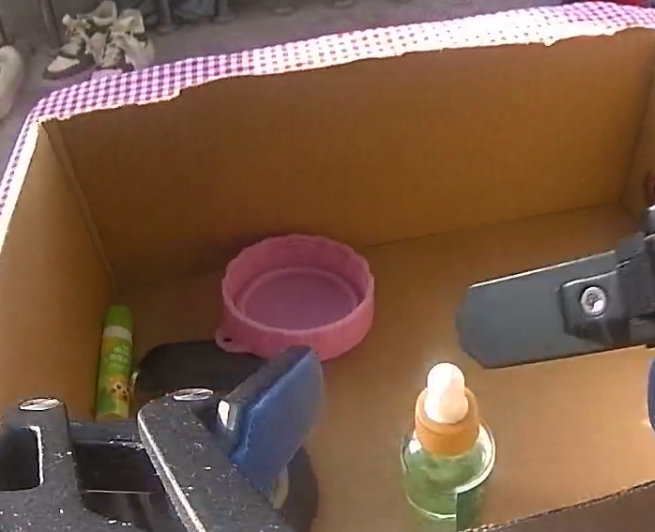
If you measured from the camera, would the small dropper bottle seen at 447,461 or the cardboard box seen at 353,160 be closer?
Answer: small dropper bottle
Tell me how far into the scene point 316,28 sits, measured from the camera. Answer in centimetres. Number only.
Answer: 144.8
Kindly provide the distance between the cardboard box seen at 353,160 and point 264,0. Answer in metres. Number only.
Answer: 1.311
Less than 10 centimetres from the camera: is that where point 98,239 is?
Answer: nope
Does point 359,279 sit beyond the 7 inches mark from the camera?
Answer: yep
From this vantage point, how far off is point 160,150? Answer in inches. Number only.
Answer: 12.0
